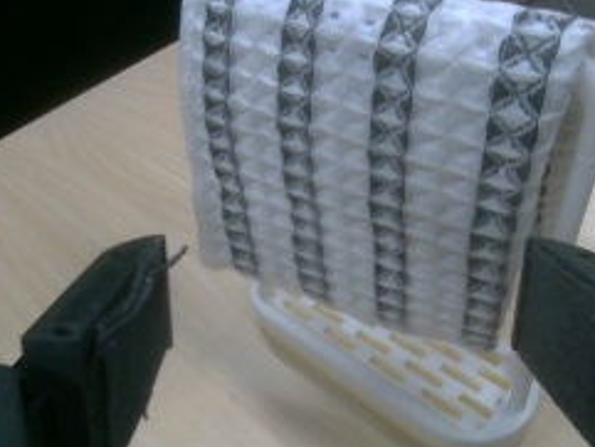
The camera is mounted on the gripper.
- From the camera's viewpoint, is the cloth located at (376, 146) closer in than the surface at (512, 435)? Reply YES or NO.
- YES
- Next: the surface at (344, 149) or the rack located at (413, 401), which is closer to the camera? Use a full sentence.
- Of the surface at (344, 149) and the rack located at (413, 401), the lower depth value goes to the surface at (344, 149).
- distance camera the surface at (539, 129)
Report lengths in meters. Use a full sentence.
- Measured from the camera, the surface at (539, 129) is 0.136 meters away.
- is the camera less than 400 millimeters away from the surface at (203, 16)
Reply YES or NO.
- YES
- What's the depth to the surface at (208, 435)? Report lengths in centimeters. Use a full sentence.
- The surface at (208, 435) has a depth from the camera of 27.7 centimeters.
